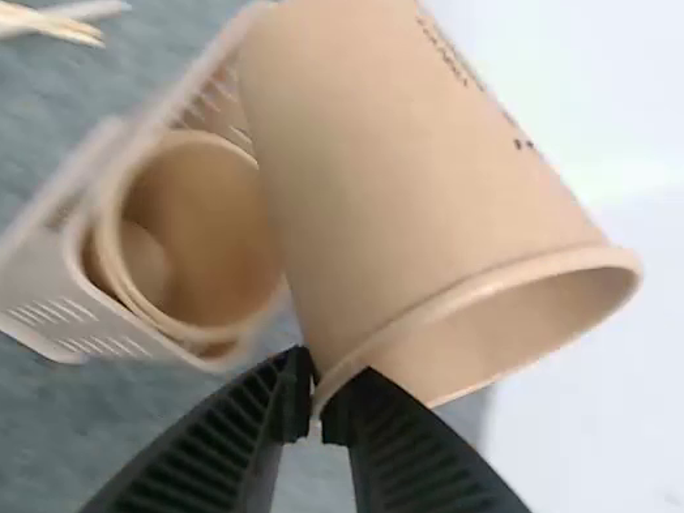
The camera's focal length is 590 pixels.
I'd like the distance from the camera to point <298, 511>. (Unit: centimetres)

40.4

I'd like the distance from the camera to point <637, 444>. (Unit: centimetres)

45.0

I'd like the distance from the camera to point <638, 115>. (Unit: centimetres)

49.0

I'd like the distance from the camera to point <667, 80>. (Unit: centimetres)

45.3

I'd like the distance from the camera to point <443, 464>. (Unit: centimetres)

9.5

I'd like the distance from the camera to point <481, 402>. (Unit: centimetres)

55.2

